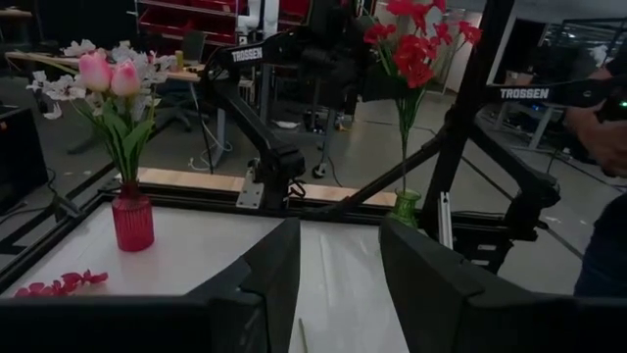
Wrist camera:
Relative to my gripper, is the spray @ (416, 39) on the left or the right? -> right
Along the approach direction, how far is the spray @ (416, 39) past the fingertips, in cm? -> 37.4 cm
